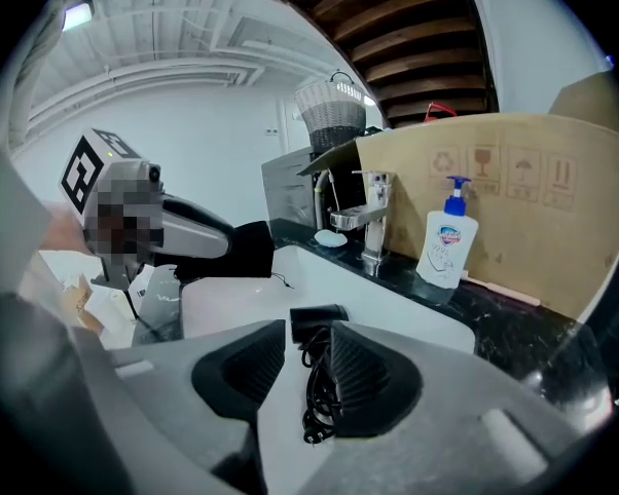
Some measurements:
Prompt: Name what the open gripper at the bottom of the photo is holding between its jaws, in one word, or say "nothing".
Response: Nothing

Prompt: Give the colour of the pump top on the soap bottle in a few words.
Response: It is blue.

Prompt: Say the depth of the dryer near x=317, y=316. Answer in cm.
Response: 29.3

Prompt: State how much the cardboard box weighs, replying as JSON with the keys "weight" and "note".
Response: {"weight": null, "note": "The box's weight can't be told from the photo."}

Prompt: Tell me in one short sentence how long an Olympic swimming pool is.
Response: An Olympic swimming pool is 50 metres long.

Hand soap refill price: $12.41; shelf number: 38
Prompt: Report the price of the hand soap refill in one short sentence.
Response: The hand soap refill costs $12.41.

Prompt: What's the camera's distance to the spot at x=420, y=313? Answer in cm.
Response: 20.6

